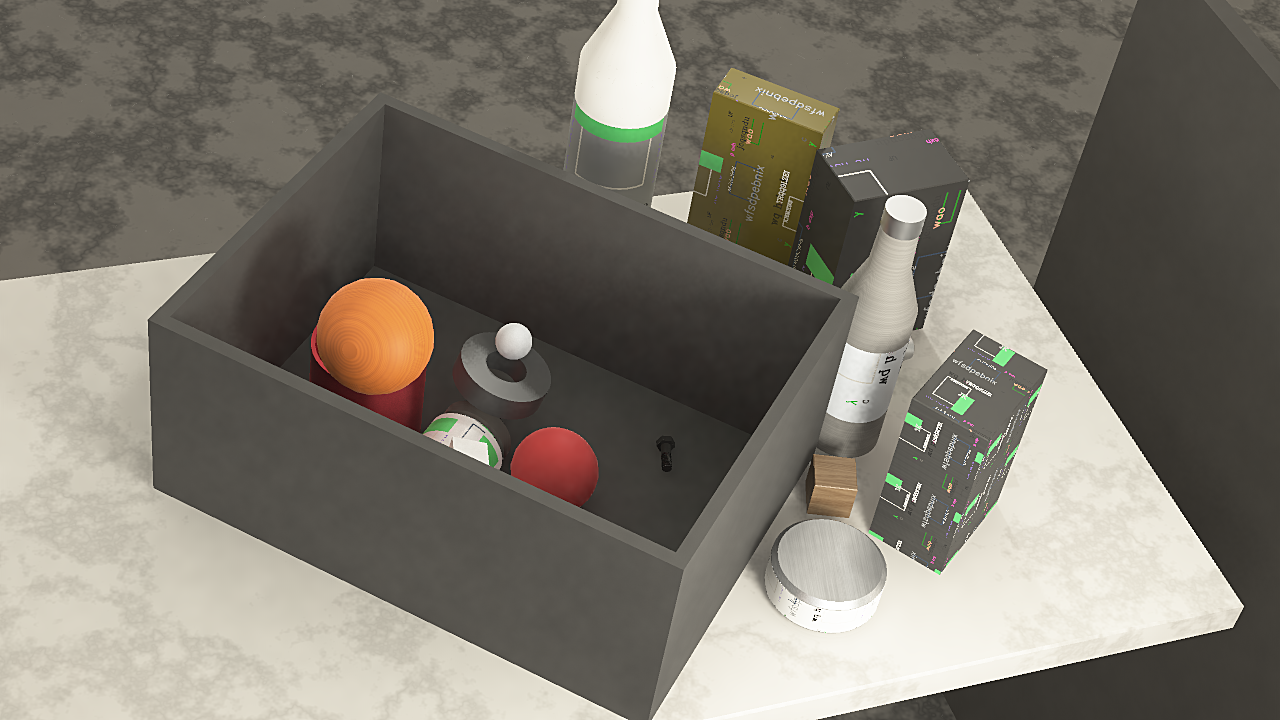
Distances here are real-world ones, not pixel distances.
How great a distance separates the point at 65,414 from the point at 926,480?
2.083 ft

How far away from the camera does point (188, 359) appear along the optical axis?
1443 mm

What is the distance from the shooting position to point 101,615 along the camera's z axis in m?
1.469

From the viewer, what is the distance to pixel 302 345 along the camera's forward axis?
1672mm

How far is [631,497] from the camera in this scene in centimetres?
160.7

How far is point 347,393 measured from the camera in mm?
1535

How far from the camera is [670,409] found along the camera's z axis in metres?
1.678

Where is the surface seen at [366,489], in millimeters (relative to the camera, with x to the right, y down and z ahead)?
(-183, 87, 1442)

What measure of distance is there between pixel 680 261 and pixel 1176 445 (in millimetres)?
603

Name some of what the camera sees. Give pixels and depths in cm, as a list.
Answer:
- can (825, 575): 153.7 cm

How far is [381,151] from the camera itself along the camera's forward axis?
5.454 feet

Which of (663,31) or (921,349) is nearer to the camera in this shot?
(663,31)

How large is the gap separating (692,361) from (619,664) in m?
0.301

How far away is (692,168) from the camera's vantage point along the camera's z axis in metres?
3.097

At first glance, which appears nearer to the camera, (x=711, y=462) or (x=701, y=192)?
(x=711, y=462)

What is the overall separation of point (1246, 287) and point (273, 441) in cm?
85.2

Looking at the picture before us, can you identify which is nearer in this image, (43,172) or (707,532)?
(707,532)

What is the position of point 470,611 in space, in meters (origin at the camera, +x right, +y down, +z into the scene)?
(-0.116, 0.172, 1.473)
